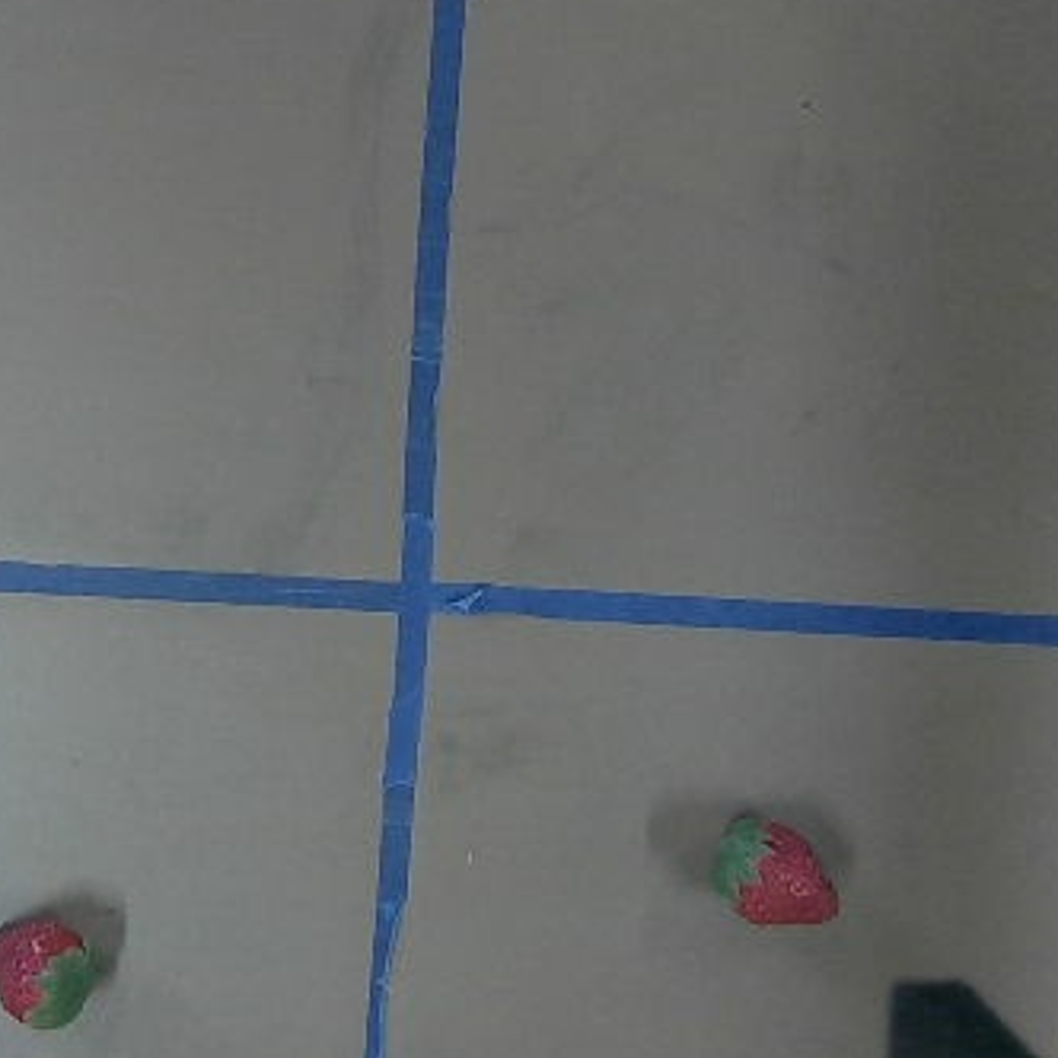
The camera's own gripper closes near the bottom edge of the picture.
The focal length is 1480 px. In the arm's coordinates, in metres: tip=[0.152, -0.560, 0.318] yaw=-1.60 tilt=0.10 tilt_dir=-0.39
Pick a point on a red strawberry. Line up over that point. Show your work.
Red strawberry: at (769, 871)
Spot straight below the gripper: (334, 659)
Error right in the picture ≈ 0.132 m
Error up in the picture ≈ -0.066 m
Picture right, in the arm's axes = (cos(yaw), sin(yaw)) = (cos(-1.60), sin(-1.60)) = (-0.029, -1.000)
Picture up, in the arm's axes = (-sin(yaw), cos(yaw)) = (1.000, -0.029)
Move = error right * picture right + error up * picture up = 0.132 * (-0.029, -1.000) + (-0.066) * (1.000, -0.029) = (-0.070, -0.130) m
Target = tip + move = (0.152, -0.560) + (-0.070, -0.130) = (0.082, -0.690) m
Length of the move = sqrt((-0.070)^2 + (-0.130)^2) = 0.148 m
Lined up before the move (within 0.02 m)? 0.148 >= 0.02, so no
